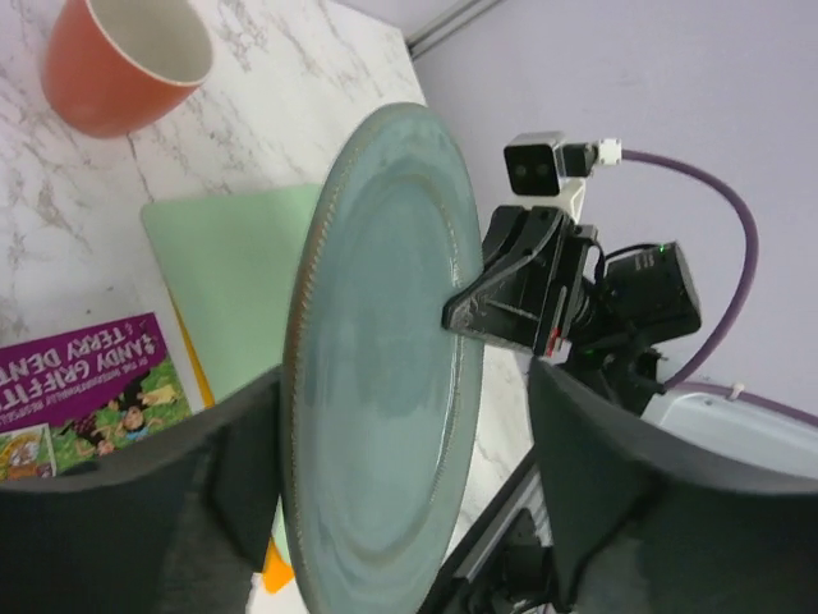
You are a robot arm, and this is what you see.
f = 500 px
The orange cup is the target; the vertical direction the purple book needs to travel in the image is up.
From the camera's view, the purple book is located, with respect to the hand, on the left.
